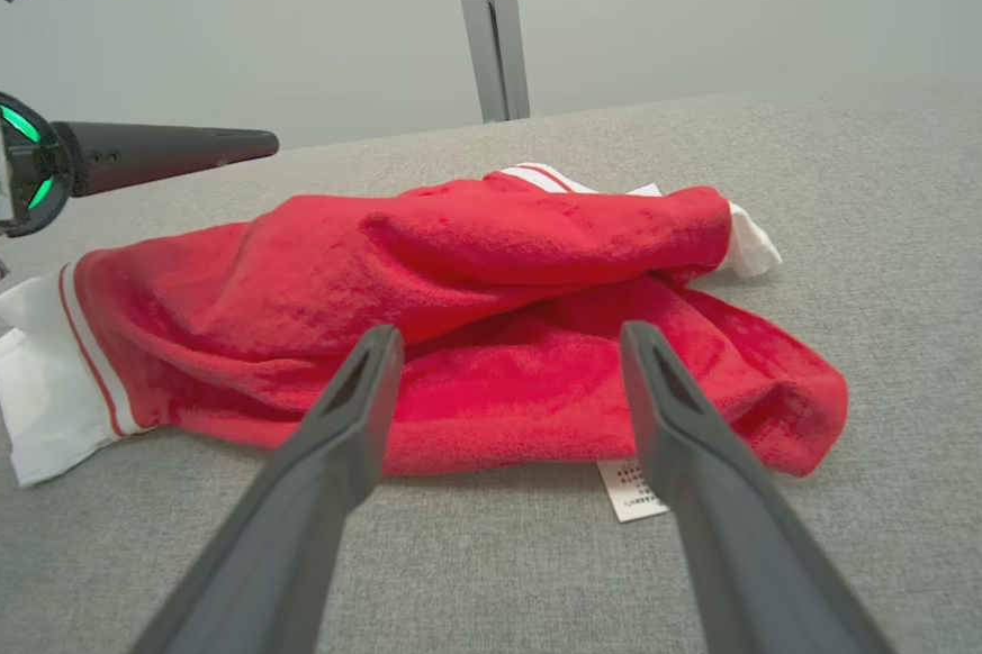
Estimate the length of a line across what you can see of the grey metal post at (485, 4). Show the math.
Actual size ≈ 7.6 cm
Endpoints: (461, 8), (517, 1)
Size in the image = √((517 − 461)² + (8 − 1)²) = 56 px
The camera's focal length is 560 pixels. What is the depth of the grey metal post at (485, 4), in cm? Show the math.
Distance = focal length × actual size / size in the image = 560 × 7.6 / 56 = 76.0 cm
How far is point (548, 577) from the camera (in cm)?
18.4
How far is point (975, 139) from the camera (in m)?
0.340
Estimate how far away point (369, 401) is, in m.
0.089
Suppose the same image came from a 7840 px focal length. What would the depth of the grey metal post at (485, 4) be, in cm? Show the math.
Distance = focal length × actual size / size in the image = 7840 × 7.6 / 56 = 1064.0 cm
